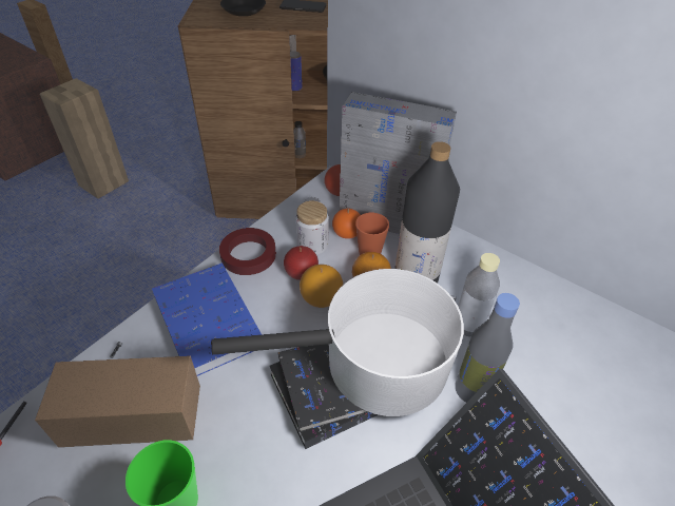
Next: the jar at (312,226) or the bottle at (487,348), which is closer to the camera? Answer in JSON. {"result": "bottle"}
Next: the cup at (162,475) or the box at (386,151), which is closer to the camera? Answer in JSON. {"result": "cup"}
Next: the spot at (388,323) or the spot at (543,447), which is closer to the camera? Answer in JSON. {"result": "spot at (543,447)"}
Next: the spot at (410,449) or the spot at (156,201), which is closer to the camera? Answer in JSON. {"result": "spot at (410,449)"}
